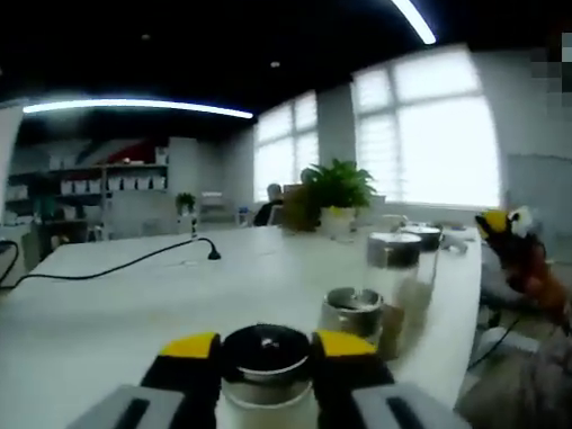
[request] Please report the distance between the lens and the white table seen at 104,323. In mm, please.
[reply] I'd say 219 millimeters.
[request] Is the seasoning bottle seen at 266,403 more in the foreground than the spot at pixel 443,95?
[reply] Yes.
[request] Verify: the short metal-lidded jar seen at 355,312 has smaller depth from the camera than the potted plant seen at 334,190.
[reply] Yes.
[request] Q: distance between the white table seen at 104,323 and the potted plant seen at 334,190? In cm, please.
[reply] It's about 102.8 centimeters.
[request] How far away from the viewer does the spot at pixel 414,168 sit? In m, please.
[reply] 2.283 meters or so.
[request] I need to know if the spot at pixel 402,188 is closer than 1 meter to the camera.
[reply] No.
